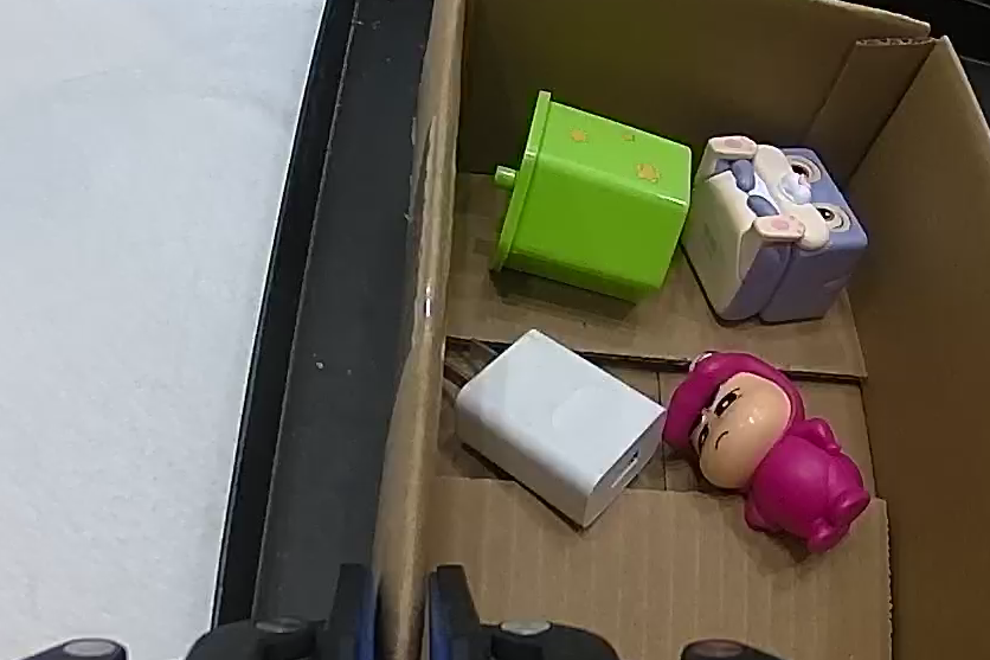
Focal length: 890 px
Is the white charger block @ (574, 433) over 9 cm across?
A) Yes B) No
=> B
Seen from the camera, does the brown cardboard box @ (962, 598) appear closer or farther than the black tray @ (338, 235)?
A) closer B) farther
=> A
Tell me whether the brown cardboard box @ (962, 598) is left or right of the green cube @ (600, 192) in the image.
A) right B) left
=> A
quick one: does the black tray @ (338, 235) move right or left to get to the green cube @ (600, 192)?
A) right B) left
=> A
Which horizontal direction in the frame leads the white charger block @ (574, 433) to the black tray @ (338, 235)?
A) right B) left
=> B
On screen, must the white charger block @ (574, 433) move down or up to reach the black tray @ (338, 235)?
A) up B) down
=> A
Within the camera frame, is the green cube @ (600, 192) situated up or down from the brown cardboard box @ (962, 598)?
A) down B) up
=> B
